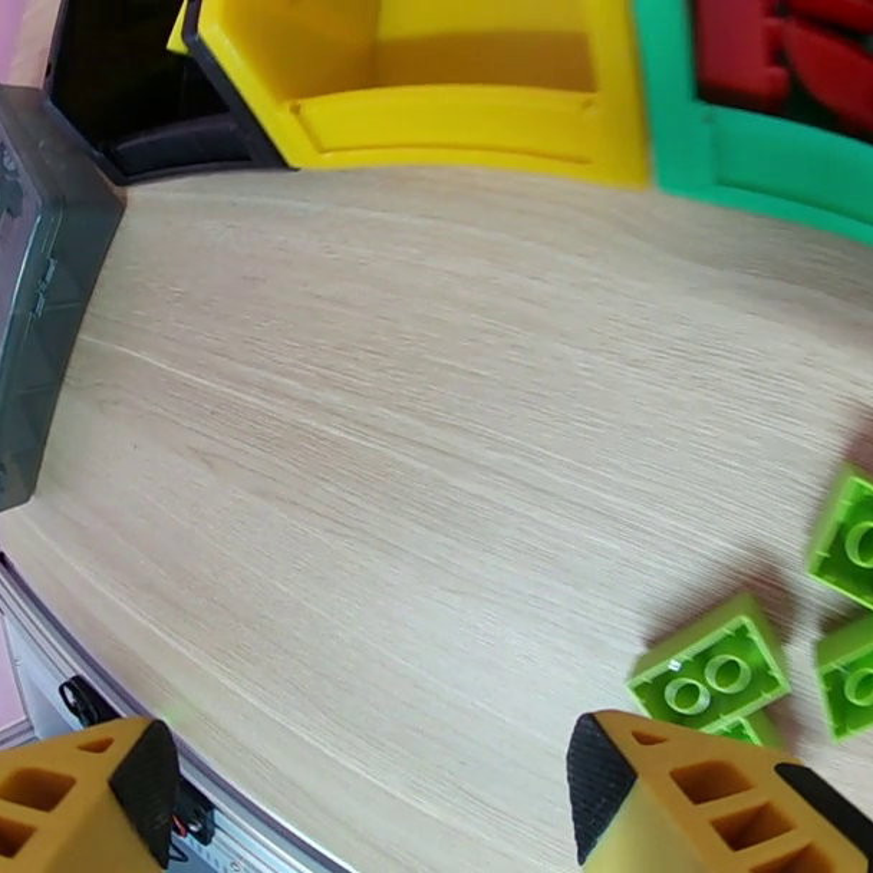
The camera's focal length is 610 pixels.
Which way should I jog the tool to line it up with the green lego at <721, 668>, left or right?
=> My answer: right.
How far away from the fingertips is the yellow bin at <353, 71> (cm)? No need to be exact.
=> The gap is 21 centimetres.
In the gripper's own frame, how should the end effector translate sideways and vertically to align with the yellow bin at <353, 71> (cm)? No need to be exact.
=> To line the gripper up with the yellow bin at <353, 71> in its own frame, it should move 1 centimetre left and 12 centimetres up.
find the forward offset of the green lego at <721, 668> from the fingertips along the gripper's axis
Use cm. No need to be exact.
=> 5 centimetres or so.
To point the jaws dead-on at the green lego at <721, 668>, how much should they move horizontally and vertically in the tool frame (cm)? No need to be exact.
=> The gripper should go 11 centimetres right and 4 centimetres down.
